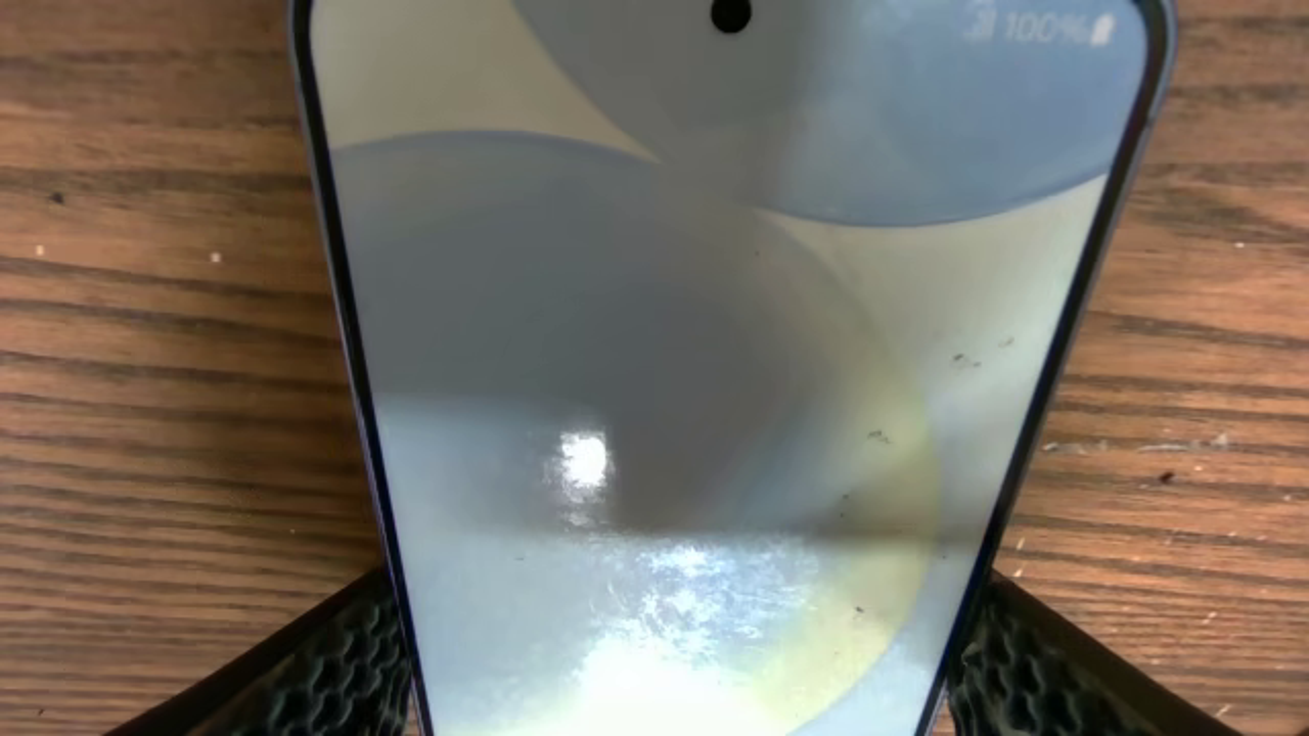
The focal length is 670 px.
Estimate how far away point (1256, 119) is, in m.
0.066
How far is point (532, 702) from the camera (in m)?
0.093
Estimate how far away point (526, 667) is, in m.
0.089
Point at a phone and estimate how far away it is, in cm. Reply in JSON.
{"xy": [720, 221], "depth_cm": 6.3}
